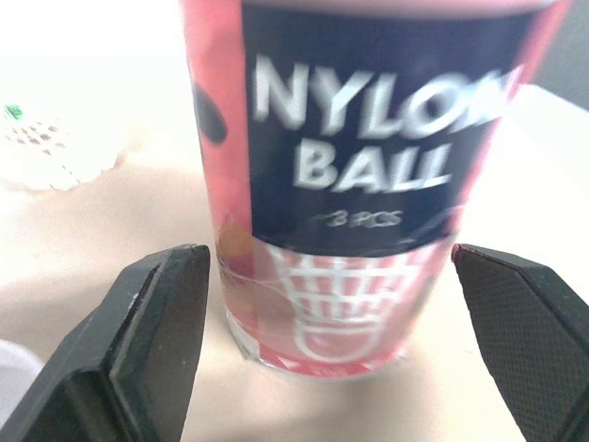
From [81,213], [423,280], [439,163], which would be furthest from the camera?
[81,213]

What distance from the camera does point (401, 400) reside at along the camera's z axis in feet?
0.300

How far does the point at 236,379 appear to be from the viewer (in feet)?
0.313

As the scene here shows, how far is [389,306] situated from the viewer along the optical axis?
0.084 m

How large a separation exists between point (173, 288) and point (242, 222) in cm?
1.8

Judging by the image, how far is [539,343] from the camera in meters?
0.067

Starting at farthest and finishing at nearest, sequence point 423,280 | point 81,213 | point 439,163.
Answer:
point 81,213
point 423,280
point 439,163

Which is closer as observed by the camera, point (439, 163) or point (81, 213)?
point (439, 163)

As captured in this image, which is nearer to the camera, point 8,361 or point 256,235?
point 256,235

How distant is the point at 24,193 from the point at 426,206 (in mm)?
160

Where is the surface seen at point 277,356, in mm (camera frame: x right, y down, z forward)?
(-5, 36, 98)

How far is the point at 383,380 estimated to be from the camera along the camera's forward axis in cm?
9.5

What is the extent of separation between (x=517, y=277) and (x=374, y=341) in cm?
3.7

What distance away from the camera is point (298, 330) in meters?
0.089

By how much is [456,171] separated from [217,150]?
0.042m

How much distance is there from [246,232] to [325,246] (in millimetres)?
16

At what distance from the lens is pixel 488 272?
0.083 metres

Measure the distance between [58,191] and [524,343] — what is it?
0.553 feet

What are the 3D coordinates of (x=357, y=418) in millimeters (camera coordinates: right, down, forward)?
(15, 48, 89)

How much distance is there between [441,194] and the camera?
6.5 cm

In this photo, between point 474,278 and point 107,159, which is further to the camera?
point 107,159

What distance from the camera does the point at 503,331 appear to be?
7.8 cm

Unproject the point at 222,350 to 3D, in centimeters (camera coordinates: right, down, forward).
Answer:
(-2.0, 3.6, 10.1)
